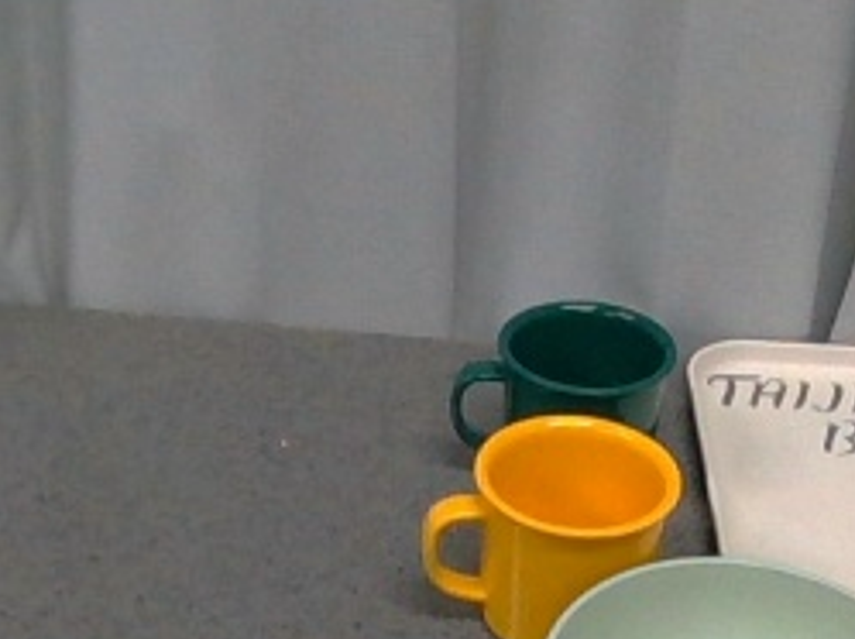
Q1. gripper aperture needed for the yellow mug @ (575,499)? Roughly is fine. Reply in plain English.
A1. About 9cm.

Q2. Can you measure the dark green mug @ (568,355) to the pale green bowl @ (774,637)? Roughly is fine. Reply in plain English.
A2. Somewhere around 18cm.

